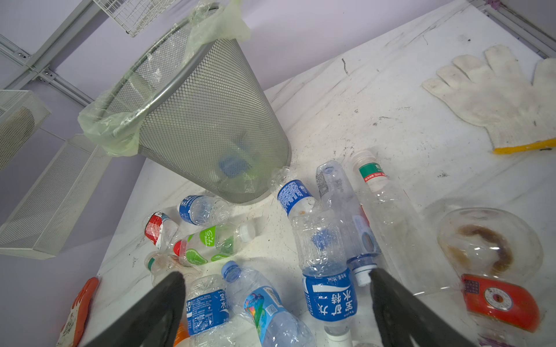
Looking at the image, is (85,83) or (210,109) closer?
(210,109)

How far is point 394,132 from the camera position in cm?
37.1

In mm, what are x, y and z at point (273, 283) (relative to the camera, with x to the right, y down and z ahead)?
(-3, 190, 342)

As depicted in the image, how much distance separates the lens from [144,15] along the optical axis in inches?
16.72

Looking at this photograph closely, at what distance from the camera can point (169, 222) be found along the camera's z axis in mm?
495

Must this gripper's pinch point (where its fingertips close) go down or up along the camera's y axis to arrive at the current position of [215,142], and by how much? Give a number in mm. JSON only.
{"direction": "up", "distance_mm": 86}

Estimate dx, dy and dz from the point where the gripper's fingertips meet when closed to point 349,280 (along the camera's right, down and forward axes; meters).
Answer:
(0.094, 0.082, 0.149)

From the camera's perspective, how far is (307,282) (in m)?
0.25

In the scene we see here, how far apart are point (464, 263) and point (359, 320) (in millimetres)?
146

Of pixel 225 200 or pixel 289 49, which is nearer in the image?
pixel 225 200

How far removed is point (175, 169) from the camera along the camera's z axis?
1.060ft

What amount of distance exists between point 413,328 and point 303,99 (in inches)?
20.74

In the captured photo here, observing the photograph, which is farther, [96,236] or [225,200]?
[96,236]

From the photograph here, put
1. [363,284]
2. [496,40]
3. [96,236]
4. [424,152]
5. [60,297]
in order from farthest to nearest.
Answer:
1. [96,236]
2. [60,297]
3. [496,40]
4. [424,152]
5. [363,284]

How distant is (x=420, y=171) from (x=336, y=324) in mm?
251

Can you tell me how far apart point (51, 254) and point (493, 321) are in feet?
2.61

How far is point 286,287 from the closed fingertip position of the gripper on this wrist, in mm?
273

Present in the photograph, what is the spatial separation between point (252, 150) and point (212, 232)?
175mm

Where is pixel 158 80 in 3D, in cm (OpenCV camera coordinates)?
(-24.6, -17.3, 41.2)

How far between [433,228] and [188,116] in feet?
1.20

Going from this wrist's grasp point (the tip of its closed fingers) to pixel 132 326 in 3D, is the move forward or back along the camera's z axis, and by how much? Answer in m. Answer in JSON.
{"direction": "back", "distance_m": 0.031}

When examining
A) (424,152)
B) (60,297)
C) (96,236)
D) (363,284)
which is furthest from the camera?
(96,236)

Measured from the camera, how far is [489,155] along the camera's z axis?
0.938 feet

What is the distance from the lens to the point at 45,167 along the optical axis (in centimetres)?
57.4

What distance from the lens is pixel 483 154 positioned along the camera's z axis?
0.950ft

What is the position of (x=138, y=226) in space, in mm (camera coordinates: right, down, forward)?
(-429, 174, 615)

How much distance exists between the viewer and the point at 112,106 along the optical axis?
13.68 inches
